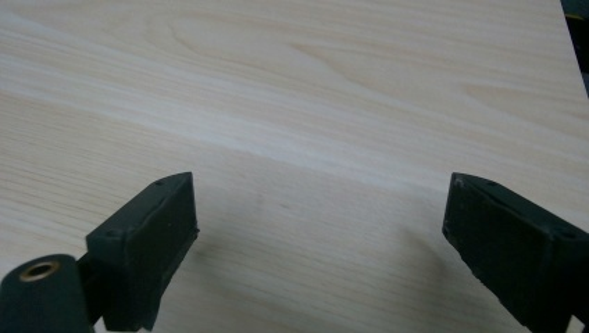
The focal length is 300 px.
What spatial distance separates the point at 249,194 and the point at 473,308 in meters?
0.085

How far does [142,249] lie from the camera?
62 mm

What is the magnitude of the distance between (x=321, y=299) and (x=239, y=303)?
0.026 m

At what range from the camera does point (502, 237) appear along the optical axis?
7.0 centimetres

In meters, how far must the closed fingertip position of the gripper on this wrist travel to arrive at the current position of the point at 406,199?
0.035

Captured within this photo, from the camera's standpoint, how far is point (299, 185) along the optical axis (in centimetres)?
11.7

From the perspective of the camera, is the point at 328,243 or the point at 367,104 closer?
the point at 328,243

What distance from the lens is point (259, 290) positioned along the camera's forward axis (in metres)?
0.098

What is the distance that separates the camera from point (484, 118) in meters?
0.136

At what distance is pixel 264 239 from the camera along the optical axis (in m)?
0.106

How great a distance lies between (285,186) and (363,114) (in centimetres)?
5.0

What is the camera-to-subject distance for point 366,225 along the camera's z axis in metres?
0.110

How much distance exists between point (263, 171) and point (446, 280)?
76 mm

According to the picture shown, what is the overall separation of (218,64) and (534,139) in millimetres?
149

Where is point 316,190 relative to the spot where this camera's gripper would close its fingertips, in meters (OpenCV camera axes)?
(0.000, 0.003, 0.004)

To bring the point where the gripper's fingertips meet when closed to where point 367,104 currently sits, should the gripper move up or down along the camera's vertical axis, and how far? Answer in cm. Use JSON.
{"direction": "up", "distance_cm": 3.5}

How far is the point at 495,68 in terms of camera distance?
0.502ft

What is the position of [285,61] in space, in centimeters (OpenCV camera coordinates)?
(-0.4, -5.2, 15.1)

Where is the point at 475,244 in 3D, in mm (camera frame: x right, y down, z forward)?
(48, 21, 78)

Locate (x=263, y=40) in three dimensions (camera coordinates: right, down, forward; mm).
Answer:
(-16, -66, 158)

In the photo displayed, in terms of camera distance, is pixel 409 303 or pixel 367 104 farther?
pixel 367 104

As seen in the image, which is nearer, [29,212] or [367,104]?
[29,212]

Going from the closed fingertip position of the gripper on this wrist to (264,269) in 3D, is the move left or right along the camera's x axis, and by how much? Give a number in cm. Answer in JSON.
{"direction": "left", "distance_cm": 1.9}

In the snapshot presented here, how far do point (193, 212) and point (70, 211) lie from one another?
0.058 meters

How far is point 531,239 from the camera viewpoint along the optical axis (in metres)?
0.062
